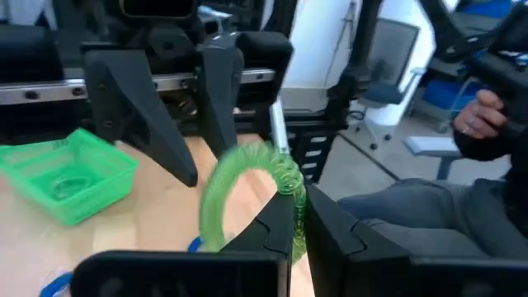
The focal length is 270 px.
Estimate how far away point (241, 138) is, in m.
0.619
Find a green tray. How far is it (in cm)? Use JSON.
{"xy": [70, 172], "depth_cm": 41.0}
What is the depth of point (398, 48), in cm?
211.5
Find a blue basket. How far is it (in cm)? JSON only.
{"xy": [442, 90], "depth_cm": 301.5}
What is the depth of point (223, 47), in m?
0.179
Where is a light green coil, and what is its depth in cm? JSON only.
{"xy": [256, 156], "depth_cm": 10.2}
